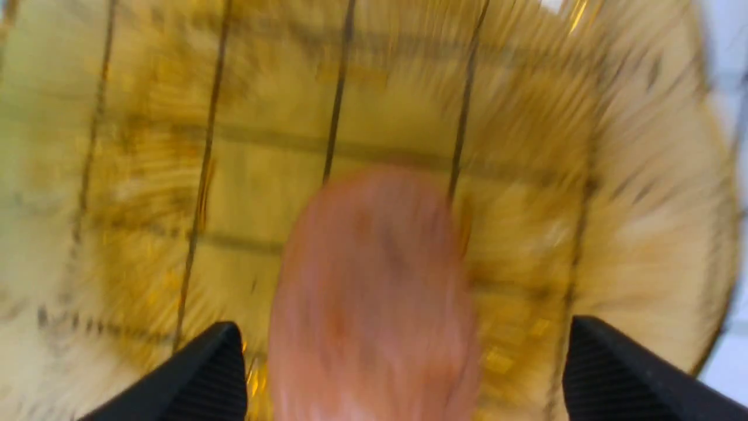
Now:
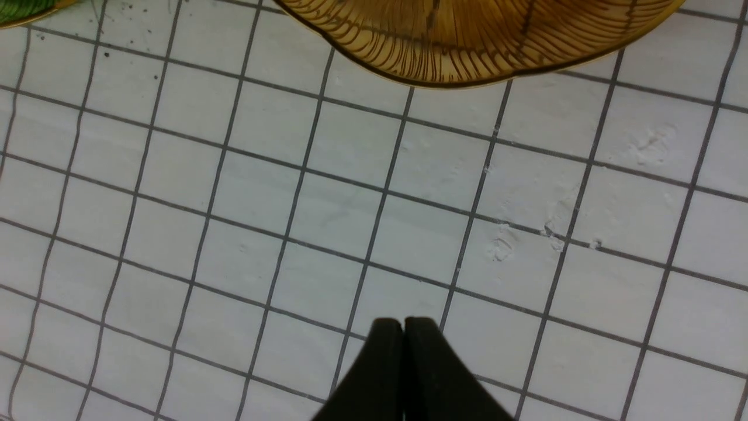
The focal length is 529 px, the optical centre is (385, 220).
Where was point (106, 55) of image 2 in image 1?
out of view
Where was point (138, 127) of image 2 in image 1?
out of view
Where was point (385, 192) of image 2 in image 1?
out of view
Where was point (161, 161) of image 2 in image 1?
out of view
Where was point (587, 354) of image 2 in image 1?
out of view
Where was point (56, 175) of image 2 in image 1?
out of view
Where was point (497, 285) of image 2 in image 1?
out of view
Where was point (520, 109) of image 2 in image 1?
out of view
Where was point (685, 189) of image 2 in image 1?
out of view
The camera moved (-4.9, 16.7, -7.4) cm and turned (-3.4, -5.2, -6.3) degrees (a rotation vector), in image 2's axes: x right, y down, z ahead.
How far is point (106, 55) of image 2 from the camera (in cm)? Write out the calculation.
In image 1: out of view, so can't triangulate
Estimated depth ≈ 31.7 cm
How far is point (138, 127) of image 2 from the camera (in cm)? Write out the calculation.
In image 1: out of view, so can't triangulate
Estimated depth ≈ 31.4 cm
